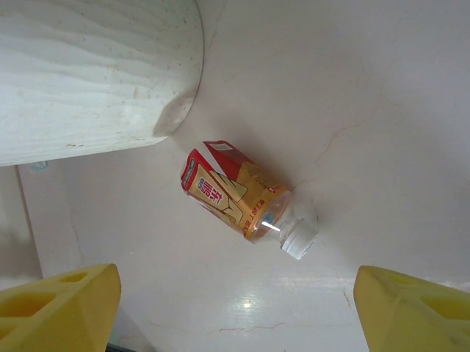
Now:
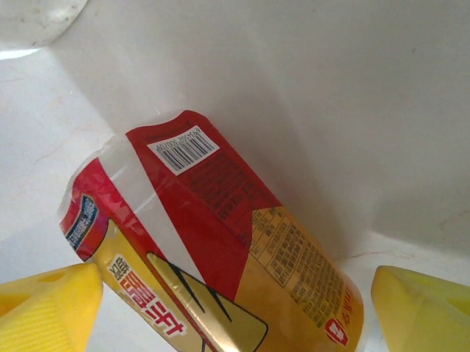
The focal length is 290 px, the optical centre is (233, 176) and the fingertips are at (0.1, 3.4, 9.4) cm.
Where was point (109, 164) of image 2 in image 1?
[198, 148]
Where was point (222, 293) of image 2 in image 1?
[232, 179]
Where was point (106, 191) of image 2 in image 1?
[197, 156]
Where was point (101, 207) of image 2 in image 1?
[196, 160]
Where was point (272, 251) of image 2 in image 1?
[248, 169]
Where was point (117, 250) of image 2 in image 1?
[200, 175]
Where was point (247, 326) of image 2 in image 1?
[241, 189]
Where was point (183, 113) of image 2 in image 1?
[220, 140]
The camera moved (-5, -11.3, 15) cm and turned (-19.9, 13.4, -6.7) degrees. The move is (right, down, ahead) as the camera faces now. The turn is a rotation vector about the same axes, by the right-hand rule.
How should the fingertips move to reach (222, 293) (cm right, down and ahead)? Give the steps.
Match in image 1: (232, 179)
Lens distortion: small
Corrected for the turn = (232, 179) rotated by (19.9, -13.4, 6.7) degrees = (166, 68)
Parallax in y = 68 - 293 = -225 px
Pixels from centre = 68 - 176 = -108 px
Depth = (focal length * move down - pixels from centre * move ahead) / parallax = (290 * (-11.3) - (-108) * 15) / (-225) = (-3277 - (-1620)) / (-225) = -1657 / (-225) = 7.4 cm
Right of the camera = (x - centre x) * depth / focal length = (222 - 233) * 7.4 / 290 = -0.3 cm
Down from the camera = (y - centre y) * depth / focal length = (293 - 176) * 7.4 / 290 = 3.0 cm
Offset = (right, down, depth) - fingertips = (-0.3, 3.0, 7.4) - (0.1, 3.4, 9.4) = (-0.4, -0.4, -2.0) cm
Is that point where the fingertips would close? maybe
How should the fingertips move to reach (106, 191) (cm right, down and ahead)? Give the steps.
Match in image 1: (197, 156)
Lens distortion: small
Corrected for the turn = (197, 156) rotated by (19.9, -13.4, 6.7) degrees = (127, 33)
Parallax in y = 33 - 191 = -158 px
Pixels from centre = 33 - 176 = -143 px
Depth = (focal length * move down - pixels from centre * move ahead) / parallax = (290 * (-11.3) - (-143) * 15) / (-158) = (-3277 - (-2145)) / (-158) = -1132 / (-158) = 7.2 cm
Right of the camera = (x - centre x) * depth / focal length = (106 - 233) * 7.2 / 290 = -3.2 cm
Down from the camera = (y - centre y) * depth / focal length = (191 - 176) * 7.2 / 290 = 0.4 cm
Offset = (right, down, depth) - fingertips = (-3.2, 0.4, 7.2) - (0.1, 3.4, 9.4) = (-3.3, -3.0, -2.2) cm
Is that point where the fingertips would close? no
